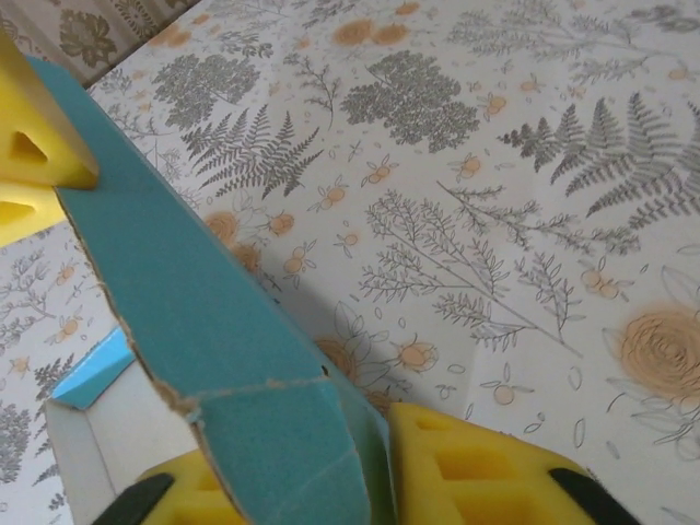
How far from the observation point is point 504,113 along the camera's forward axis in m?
0.298

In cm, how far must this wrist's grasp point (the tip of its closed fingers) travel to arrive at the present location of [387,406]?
13.4

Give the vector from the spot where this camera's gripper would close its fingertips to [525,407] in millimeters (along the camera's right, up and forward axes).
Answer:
(81, -33, 108)

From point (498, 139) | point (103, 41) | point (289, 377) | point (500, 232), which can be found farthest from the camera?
point (103, 41)

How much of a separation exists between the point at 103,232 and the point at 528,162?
25.8 cm

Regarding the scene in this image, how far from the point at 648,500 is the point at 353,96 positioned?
1.058 feet

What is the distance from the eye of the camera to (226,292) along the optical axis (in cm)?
7.4

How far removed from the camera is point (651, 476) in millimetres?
174

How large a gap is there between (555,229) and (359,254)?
0.117 m

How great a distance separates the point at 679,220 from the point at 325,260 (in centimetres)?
20.1

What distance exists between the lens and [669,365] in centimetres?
19.2

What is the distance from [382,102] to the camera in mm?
343

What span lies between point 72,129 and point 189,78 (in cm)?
42.6

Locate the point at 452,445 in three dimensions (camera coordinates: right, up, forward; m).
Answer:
(0.017, -0.031, 0.071)

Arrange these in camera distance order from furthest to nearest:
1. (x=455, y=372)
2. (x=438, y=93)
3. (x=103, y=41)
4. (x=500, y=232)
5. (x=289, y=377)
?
(x=103, y=41) > (x=438, y=93) > (x=500, y=232) > (x=455, y=372) > (x=289, y=377)

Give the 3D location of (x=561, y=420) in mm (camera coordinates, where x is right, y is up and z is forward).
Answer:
(96, -73, 194)

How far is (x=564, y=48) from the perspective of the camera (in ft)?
1.026

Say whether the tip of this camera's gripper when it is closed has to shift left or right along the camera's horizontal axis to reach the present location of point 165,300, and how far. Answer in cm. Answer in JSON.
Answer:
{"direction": "left", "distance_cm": 3.0}

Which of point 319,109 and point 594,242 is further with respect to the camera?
point 319,109

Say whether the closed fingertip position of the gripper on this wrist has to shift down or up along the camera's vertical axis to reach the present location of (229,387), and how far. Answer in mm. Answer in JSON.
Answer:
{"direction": "up", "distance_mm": 19}

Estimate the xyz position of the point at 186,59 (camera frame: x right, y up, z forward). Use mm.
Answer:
(-191, 231, 484)

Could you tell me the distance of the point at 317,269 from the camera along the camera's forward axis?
0.914 ft

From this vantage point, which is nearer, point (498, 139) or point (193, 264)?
point (193, 264)

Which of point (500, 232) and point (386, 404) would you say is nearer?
point (386, 404)

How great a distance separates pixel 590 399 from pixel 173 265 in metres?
0.195

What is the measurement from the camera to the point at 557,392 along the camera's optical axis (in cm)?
20.1

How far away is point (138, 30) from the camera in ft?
1.948
